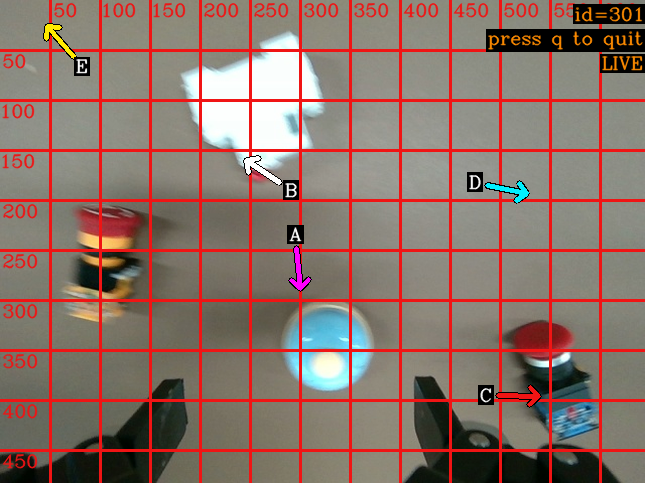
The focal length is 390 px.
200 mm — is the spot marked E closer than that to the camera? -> No.
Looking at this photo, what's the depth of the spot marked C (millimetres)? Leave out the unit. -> 281
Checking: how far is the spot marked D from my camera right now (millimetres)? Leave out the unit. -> 280
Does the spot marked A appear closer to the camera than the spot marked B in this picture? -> No.
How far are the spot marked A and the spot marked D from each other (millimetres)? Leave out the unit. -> 178
